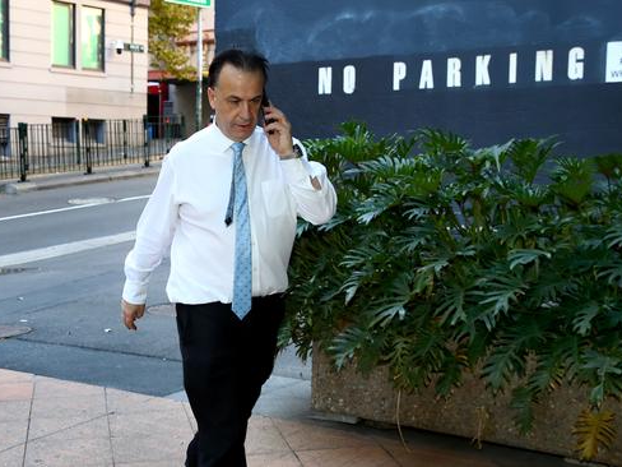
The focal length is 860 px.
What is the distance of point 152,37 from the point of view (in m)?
36.3

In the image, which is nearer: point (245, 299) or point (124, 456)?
point (245, 299)

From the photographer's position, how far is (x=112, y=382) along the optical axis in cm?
588

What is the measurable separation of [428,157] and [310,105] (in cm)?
346

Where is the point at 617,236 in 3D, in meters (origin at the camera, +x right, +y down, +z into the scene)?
(1.36, 0.01, 3.81)

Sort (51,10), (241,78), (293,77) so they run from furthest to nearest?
(51,10) > (293,77) > (241,78)

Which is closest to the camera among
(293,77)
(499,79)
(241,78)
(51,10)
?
(241,78)

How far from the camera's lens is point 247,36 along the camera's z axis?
8178 millimetres

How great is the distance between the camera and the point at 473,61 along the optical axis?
6856mm

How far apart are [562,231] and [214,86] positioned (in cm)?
185

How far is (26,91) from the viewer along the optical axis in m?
26.7

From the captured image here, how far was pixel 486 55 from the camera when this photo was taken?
22.2 feet

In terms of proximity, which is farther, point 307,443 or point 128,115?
point 128,115

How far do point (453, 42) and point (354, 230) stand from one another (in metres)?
2.93

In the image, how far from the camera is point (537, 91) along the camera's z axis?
21.6 ft

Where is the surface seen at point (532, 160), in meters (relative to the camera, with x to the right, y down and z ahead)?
(1.12, -0.37, 4.33)

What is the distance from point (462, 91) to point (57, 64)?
2358 centimetres

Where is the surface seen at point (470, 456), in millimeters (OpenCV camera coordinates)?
(830, 1154, 4454)

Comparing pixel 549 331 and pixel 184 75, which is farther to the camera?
pixel 184 75

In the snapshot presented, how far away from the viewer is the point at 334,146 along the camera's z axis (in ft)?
16.0

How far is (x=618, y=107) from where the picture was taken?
6.21m

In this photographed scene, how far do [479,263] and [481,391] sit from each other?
76 centimetres

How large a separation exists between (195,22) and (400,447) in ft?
121
